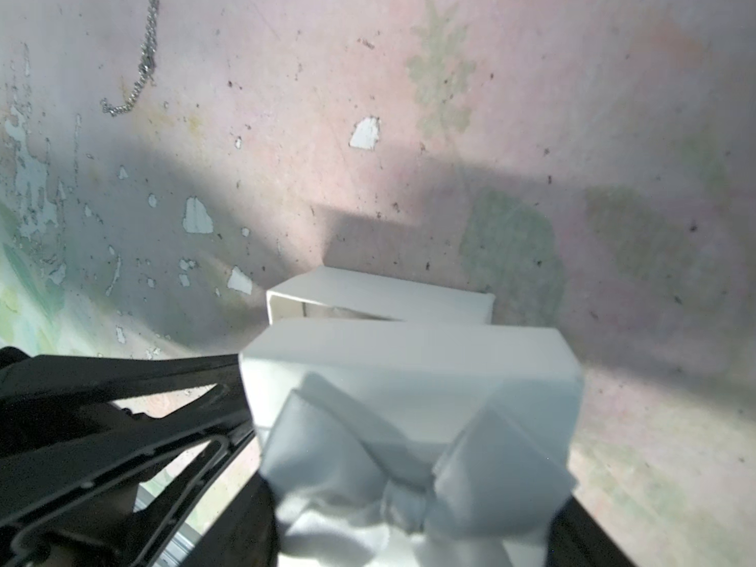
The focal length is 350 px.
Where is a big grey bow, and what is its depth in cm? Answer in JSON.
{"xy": [496, 491], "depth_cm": 6.3}
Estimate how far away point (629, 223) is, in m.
0.097
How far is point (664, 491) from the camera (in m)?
0.114
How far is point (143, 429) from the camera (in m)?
0.109
